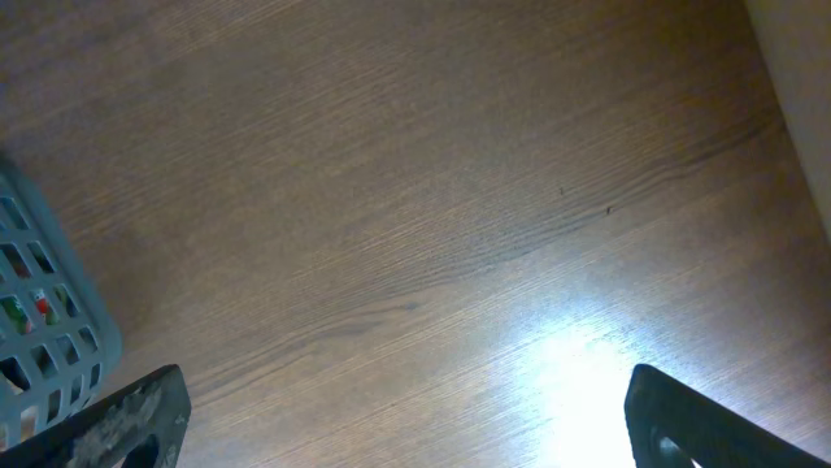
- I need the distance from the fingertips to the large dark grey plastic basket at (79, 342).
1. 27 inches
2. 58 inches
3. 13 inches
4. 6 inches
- 3
